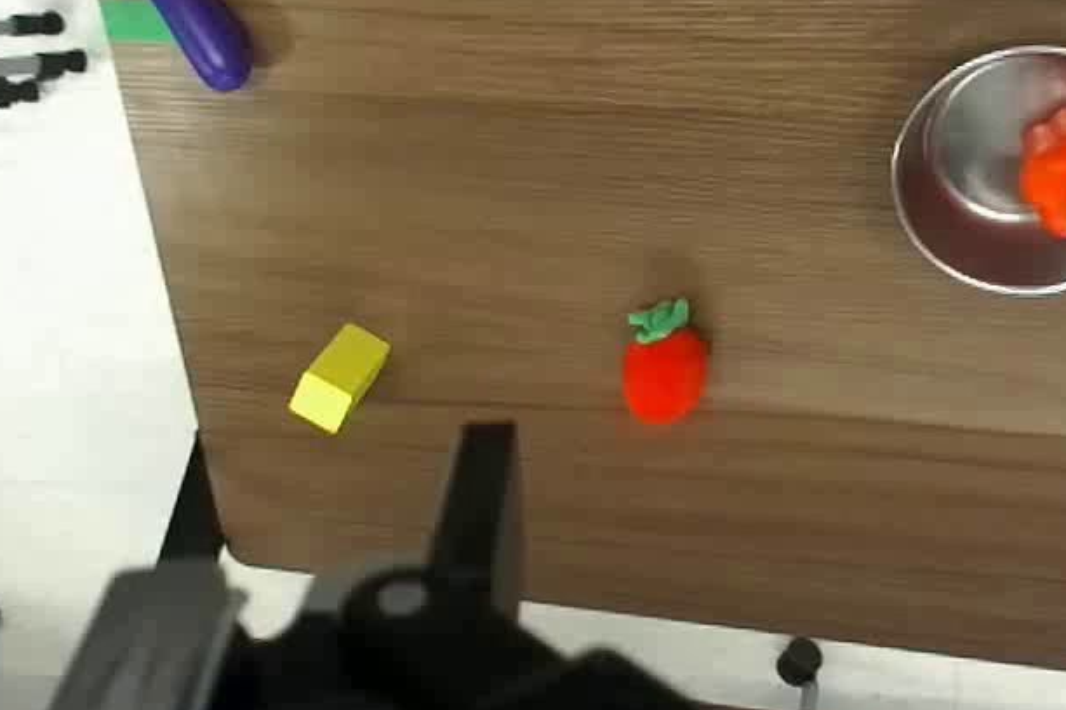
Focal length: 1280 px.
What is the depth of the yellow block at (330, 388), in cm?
74.3
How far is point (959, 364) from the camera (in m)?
0.68
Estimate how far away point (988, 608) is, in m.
0.76
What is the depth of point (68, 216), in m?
1.64
